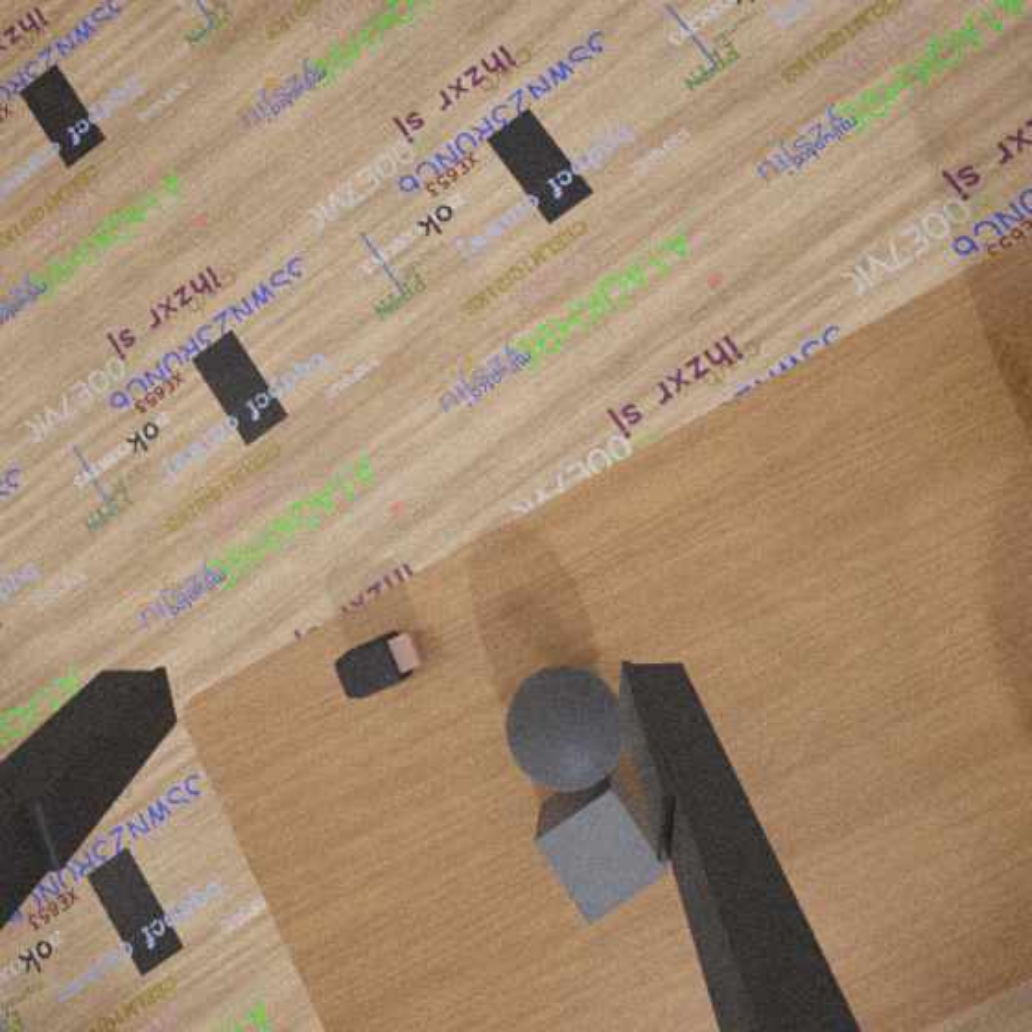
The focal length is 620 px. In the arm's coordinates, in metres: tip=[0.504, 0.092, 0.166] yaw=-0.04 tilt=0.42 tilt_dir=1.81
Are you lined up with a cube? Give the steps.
Cube: pixel (598, 844)
Going straight down, the gripper lands at: (504, 612)
Gap right in the image ≈ 0.035 m
Gap up in the image ≈ -0.074 m
Image right, in the arm's axes = (cos(yaw), sin(yaw)) = (cos(-0.04), sin(-0.04)) = (0.999, -0.040)
Image up, in the arm's axes = (-sin(yaw), cos(yaw)) = (0.040, 0.999)
Move = gap right * image right + gap up * image up = 0.035 * (0.999, -0.040) + (-0.074) * (0.040, 0.999) = (0.032, -0.075) m
Target = tip + move = (0.504, 0.092) + (0.032, -0.075) = (0.536, 0.017) m
Length of the move = sqrt(0.032^2 + (-0.075)^2) = 0.082 m
Lined up (within 0.02 m)? 0.082 >= 0.02, so no
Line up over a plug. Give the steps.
Plug: pixel (380, 662)
Going straight down, the gripper lands at: (504, 612)
Gap right in the image ≈ -0.043 m
Gap up in the image ≈ -0.017 m
Image right, in the arm's axes = (cos(yaw), sin(yaw)) = (cos(-0.04), sin(-0.04)) = (0.999, -0.040)
Image up, in the arm's axes = (-sin(yaw), cos(yaw)) = (0.040, 0.999)
Move = gap right * image right + gap up * image up = -0.043 * (0.999, -0.040) + (-0.017) * (0.040, 0.999) = (-0.044, -0.015) m
Target = tip + move = (0.504, 0.092) + (-0.044, -0.015) = (0.460, 0.077) m
Length of the move = sqrt((-0.044)^2 + (-0.015)^2) = 0.046 m
Lined up to begin with (within 0.02 m)? 0.046 >= 0.02, so no
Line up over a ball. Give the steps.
Ball: pixel (564, 728)
Going straight down, the gripper lands at: (504, 612)
Gap right in the image ≈ 0.025 m
Gap up in the image ≈ -0.033 m
Image right, in the arm's axes = (cos(yaw), sin(yaw)) = (cos(-0.04), sin(-0.04)) = (0.999, -0.040)
Image up, in the arm's axes = (-sin(yaw), cos(yaw)) = (0.040, 0.999)
Move = gap right * image right + gap up * image up = 0.025 * (0.999, -0.040) + (-0.033) * (0.040, 0.999) = (0.024, -0.034) m
Target = tip + move = (0.504, 0.092) + (0.024, -0.034) = (0.528, 0.058) m
Length of the move = sqrt(0.024^2 + (-0.034)^2) = 0.042 m
Lined up to begin with (within 0.02 m)? 0.042 >= 0.02, so no
